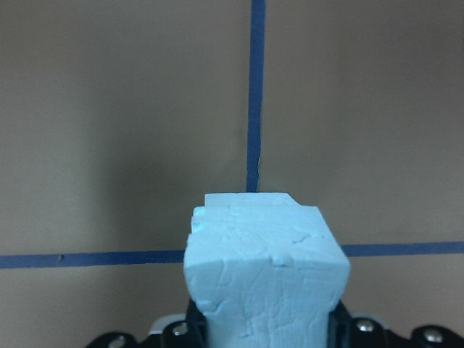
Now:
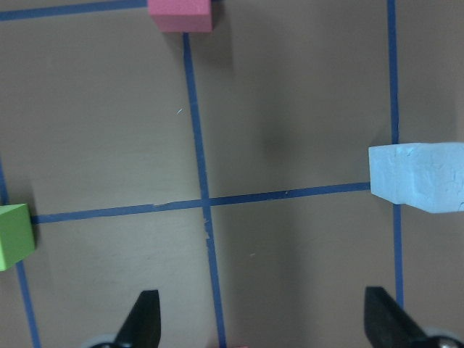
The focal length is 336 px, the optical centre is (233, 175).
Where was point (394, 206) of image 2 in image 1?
hidden
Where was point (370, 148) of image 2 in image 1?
[205, 197]
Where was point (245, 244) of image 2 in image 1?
out of view
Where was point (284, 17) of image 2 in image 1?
out of view
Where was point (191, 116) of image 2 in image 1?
out of view
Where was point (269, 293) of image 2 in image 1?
out of view
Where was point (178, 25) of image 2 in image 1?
out of view
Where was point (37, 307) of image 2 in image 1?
out of view
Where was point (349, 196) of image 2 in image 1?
[169, 274]
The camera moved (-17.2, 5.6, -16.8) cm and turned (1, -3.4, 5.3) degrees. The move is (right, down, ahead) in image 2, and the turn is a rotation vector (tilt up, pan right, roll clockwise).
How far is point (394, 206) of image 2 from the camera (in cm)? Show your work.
In image 1: hidden, so can't triangulate
Depth ~ 42.9 cm
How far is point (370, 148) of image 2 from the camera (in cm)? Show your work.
In image 1: (205, 197)
Lens distortion: small
Corrected for the turn = (205, 197) rotated by (-1, 3.4, -5.3) degrees = (227, 204)
Disparity in x = 227 - 370 = -143 px
Pixels from centre = 227 - 233 = -6 px
Depth = (focal length * move right - pixels from centre * move ahead) / disparity = (336 * (-17.2) - (-6) * (-16.8)) / (-143) = (-5779.2 - 100.8) / (-143) = -5880 / (-143) = 41.1 cm
